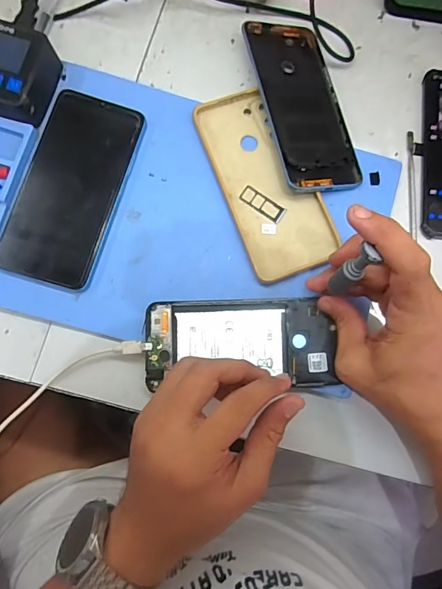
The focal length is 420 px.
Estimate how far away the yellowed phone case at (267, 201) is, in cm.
36.4
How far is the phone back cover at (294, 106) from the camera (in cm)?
37.2
